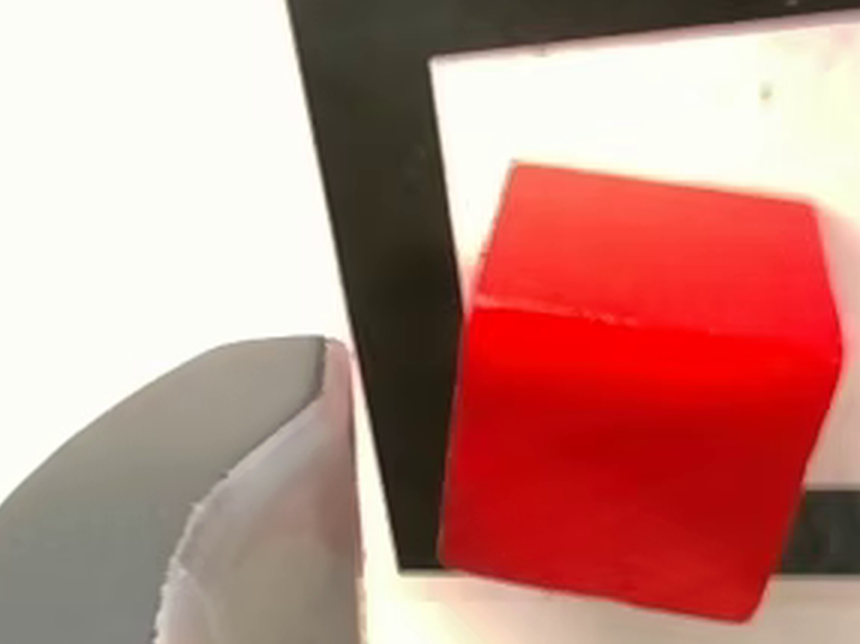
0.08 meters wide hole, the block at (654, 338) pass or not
Yes
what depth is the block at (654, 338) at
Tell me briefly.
Depth: 0.126 meters.
